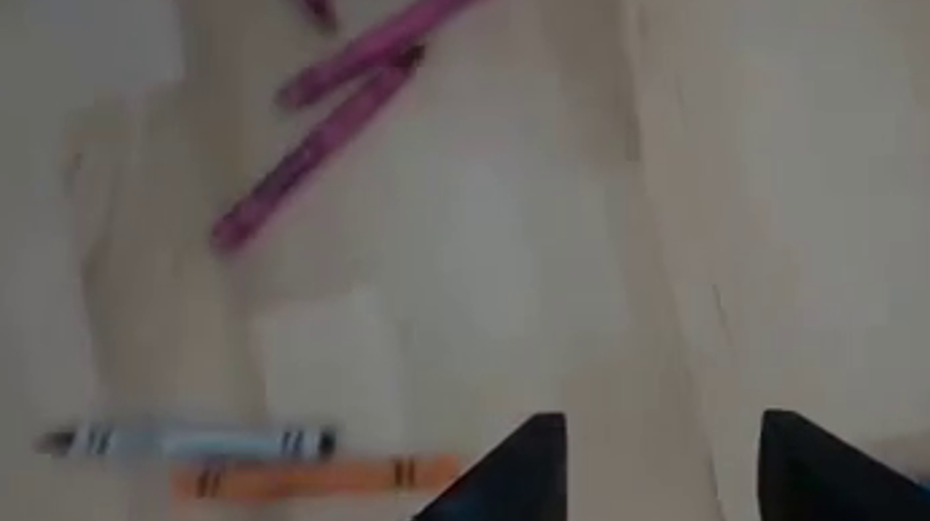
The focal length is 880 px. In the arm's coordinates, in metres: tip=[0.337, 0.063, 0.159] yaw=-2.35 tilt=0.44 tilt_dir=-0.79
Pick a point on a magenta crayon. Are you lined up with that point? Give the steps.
Magenta crayon: pixel (372, 49)
Going straight down, the gripper lands at: (606, 400)
Offset right in the image ~ -0.075 m
Offset up in the image ~ 0.111 m
Image right, in the arm's axes = (cos(yaw), sin(yaw)) = (cos(-2.35), sin(-2.35)) = (-0.703, -0.711)
Image up, in the arm's axes = (-sin(yaw), cos(yaw)) = (0.711, -0.703)
Move = offset right * image right + offset up * image up = -0.075 * (-0.703, -0.711) + 0.111 * (0.711, -0.703) = (0.132, -0.025) m
Target = tip + move = (0.337, 0.063) + (0.132, -0.025) = (0.469, 0.038) m
Distance to move = sqrt(0.132**2 + (-0.025)**2) = 0.134 m
Lined up (within 0.02 m)? 0.134 >= 0.02, so no
